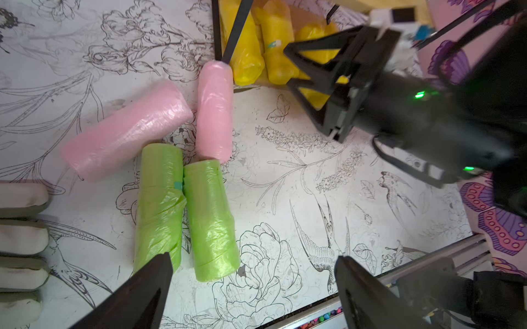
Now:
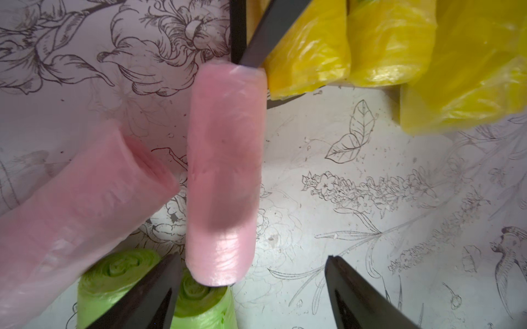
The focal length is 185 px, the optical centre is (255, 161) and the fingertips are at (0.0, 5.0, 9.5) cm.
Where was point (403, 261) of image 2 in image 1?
[324, 185]
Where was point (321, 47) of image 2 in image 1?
[251, 55]
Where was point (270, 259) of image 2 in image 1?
[242, 172]
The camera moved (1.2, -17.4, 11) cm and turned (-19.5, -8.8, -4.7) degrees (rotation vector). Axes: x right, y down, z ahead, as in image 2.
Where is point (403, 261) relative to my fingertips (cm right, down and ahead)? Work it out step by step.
In image 1: (324, 185)
Lens distortion: small
Corrected for the turn = (324, 185) rotated by (19.5, 8.8, 4.7) degrees = (360, 128)
Parallax in y = 128 - 261 = -133 px
Pixels from centre = 128 - 161 = -33 px
Depth = (focal length * move down - pixels from centre * move ahead) / parallax = (185 * (-17.4) - (-33) * 11) / (-133) = (-3219 - (-363)) / (-133) = -2856 / (-133) = 21.5 cm
Right of the camera ~ 17.3 cm
Down from the camera ~ 11.0 cm
From the fingertips = (right, down, depth) - fingertips = (17.3, 11.0, 21.5) - (0.0, 5.0, 9.5) = (17.3, 6.0, 12.0) cm
Is that point where the fingertips would close? no
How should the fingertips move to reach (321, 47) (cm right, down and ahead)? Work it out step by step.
In image 1: (251, 55)
Lens distortion: small, but non-square pixels can throw off triangulation
Estimated depth ~ 10.1 cm
Right of the camera ~ 3.7 cm
Down from the camera ~ -5.9 cm
From the fingertips = (right, down, depth) - fingertips = (3.7, -5.9, 10.1) - (0.0, 5.0, 9.5) = (3.7, -10.9, 0.6) cm
Is that point where the fingertips would close? no
